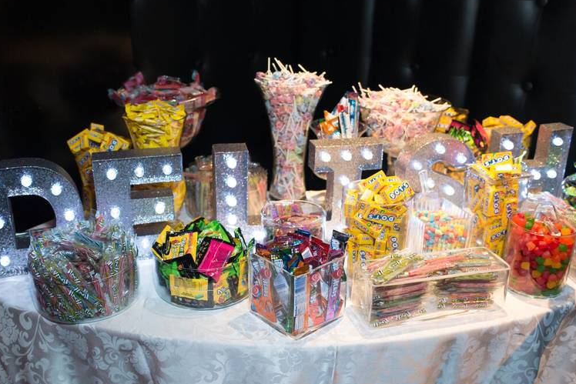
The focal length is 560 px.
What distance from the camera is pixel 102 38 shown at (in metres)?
2.04

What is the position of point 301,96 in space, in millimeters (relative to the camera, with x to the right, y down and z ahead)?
(37, -265, 1574)

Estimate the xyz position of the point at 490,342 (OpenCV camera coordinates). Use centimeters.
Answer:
(43, 32, 120)

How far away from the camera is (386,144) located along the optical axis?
1685mm

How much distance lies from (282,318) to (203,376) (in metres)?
0.20

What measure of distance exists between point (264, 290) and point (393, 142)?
2.43ft

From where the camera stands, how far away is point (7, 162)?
1.25 m

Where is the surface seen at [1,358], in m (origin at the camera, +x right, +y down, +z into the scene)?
(-0.65, 0.38, 1.23)

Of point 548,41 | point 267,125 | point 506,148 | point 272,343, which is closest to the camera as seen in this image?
point 272,343

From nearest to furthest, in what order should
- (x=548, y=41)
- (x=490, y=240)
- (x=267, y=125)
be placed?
(x=490, y=240), (x=548, y=41), (x=267, y=125)

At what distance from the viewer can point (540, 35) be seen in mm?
1988

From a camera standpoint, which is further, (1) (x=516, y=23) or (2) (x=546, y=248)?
(1) (x=516, y=23)

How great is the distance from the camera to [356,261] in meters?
1.32

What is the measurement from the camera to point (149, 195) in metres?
1.40

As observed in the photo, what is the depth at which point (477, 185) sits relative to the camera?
1390mm

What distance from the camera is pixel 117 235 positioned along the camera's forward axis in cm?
123

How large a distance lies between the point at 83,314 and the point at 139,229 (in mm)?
336

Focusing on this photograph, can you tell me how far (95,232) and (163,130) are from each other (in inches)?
14.3

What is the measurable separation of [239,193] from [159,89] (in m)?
0.48

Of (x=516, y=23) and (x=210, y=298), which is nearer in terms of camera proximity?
(x=210, y=298)

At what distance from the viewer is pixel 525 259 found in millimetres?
1262

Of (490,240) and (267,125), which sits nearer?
(490,240)

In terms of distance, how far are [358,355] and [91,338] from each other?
54 cm
